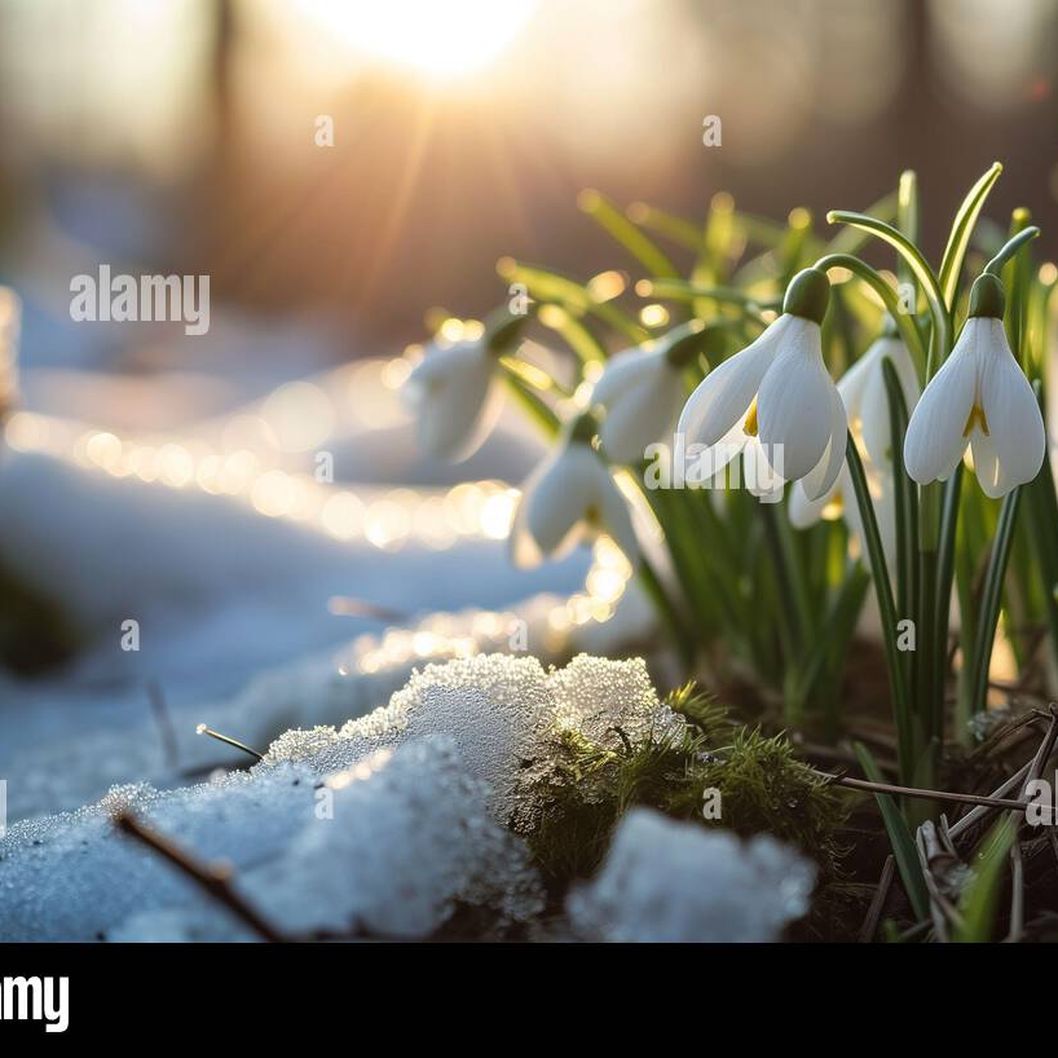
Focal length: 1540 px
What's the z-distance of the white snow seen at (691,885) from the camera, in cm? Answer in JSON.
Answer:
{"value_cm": 16.9}
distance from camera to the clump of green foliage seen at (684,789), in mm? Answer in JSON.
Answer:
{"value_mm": 215}
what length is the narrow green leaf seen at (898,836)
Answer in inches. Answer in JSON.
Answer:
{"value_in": 1.0}
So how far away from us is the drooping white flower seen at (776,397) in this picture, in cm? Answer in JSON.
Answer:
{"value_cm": 20.3}
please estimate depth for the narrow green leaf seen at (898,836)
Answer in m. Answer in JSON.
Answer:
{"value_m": 0.211}
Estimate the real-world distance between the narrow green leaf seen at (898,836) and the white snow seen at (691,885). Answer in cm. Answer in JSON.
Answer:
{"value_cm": 5.0}
